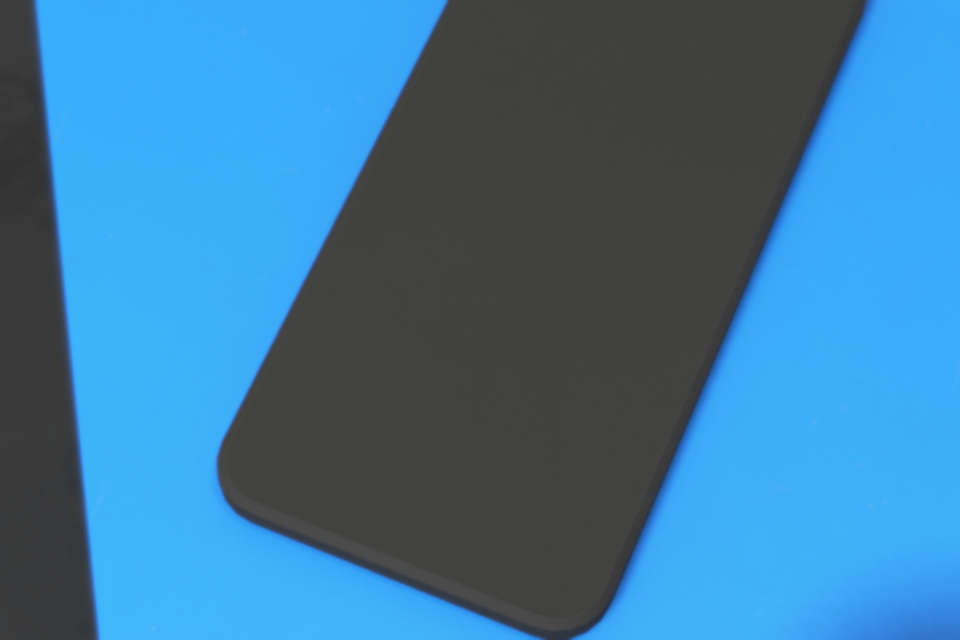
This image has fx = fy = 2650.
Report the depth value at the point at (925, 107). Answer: 20.1 inches
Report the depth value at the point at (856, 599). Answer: 18.3 inches
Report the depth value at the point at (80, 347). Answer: 19.1 inches
